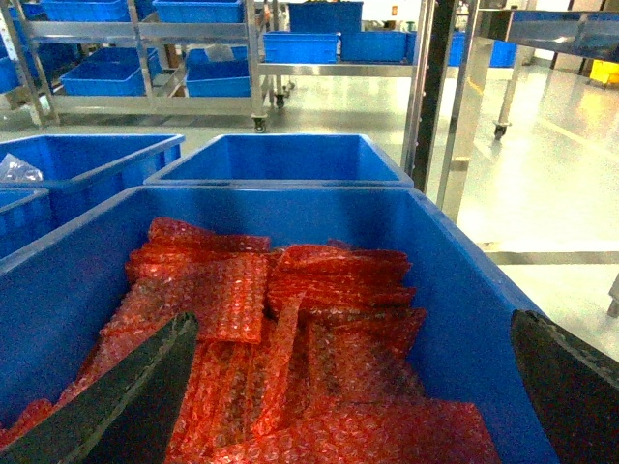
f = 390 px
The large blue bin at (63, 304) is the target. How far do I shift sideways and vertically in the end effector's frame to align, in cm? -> Left by 21.7 cm, down by 13.1 cm
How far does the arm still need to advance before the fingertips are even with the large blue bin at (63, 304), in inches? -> About 6.5 in
